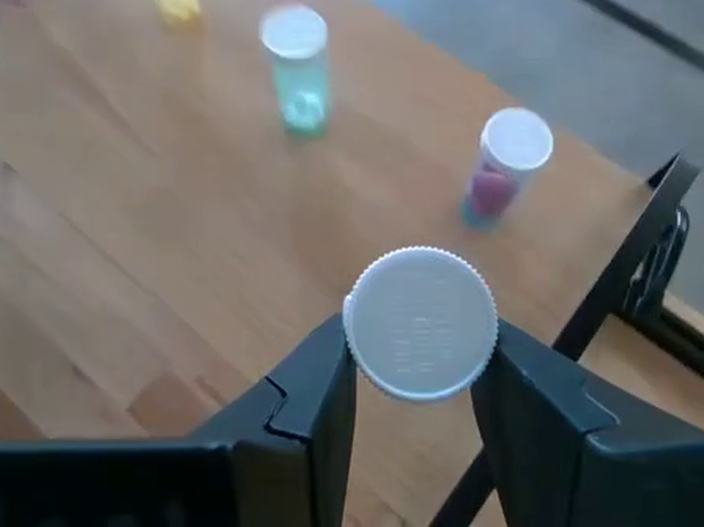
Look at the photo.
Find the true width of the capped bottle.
Maybe 2.6 cm.
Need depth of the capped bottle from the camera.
Depth: 8.8 cm.
